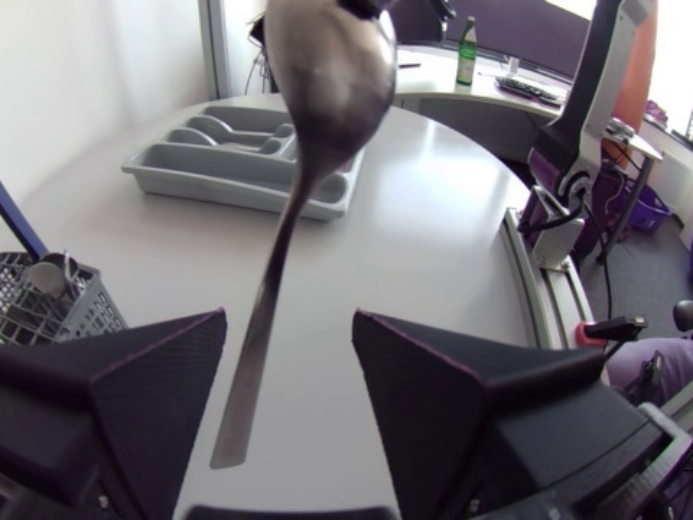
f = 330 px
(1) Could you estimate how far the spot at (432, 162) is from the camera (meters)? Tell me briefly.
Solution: Along the camera's viewing axis, the spot at (432, 162) is 0.584 meters out.
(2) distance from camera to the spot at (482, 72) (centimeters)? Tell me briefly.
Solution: The distance from the camera to the spot at (482, 72) is 143.8 centimeters.
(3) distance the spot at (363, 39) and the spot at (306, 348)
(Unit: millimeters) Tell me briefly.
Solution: The real-world distance between the spot at (363, 39) and the spot at (306, 348) is approximately 270 millimeters.
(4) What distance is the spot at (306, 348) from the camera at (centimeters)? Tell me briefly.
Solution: The spot at (306, 348) sits 29.7 centimeters from the camera.
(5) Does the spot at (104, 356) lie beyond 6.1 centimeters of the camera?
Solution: nope
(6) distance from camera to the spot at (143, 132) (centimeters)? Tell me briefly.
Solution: The distance between the lens and the spot at (143, 132) is 64.0 centimeters.
